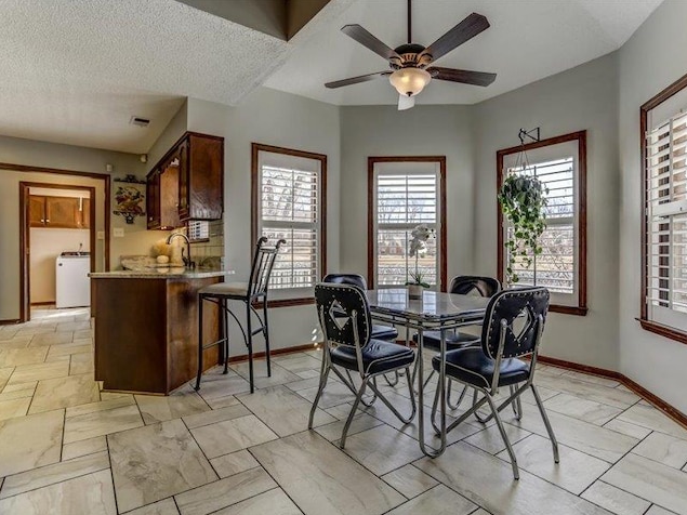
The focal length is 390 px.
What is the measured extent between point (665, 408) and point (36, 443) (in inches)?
157

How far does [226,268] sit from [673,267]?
3.54 metres

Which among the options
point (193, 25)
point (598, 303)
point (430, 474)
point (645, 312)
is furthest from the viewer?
point (598, 303)

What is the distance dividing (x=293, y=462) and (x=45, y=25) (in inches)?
119

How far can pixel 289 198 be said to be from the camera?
4.15 m

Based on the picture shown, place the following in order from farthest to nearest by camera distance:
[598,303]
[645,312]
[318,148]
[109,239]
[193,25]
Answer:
[109,239] > [318,148] > [598,303] > [645,312] > [193,25]

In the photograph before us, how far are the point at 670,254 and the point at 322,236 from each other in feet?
9.82

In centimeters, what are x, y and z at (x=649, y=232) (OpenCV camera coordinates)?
(229, -19, 290)

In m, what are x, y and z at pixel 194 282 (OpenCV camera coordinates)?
(-1.27, 0.22, 3.30)

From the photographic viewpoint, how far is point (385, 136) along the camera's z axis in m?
4.42

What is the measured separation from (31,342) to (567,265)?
5.92 metres

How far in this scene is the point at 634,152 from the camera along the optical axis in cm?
310

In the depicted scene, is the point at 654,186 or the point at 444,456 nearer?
the point at 444,456

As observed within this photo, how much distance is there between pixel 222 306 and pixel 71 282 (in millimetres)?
5563

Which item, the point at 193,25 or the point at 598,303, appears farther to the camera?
the point at 598,303

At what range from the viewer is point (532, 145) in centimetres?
390

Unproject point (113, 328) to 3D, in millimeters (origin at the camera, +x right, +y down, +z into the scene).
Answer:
(-1785, 549, 3016)

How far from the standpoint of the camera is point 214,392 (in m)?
3.04

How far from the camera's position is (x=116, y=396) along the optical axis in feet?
9.68

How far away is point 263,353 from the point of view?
397cm

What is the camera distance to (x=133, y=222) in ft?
19.2

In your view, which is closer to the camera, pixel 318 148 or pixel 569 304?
pixel 569 304

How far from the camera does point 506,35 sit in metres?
3.43
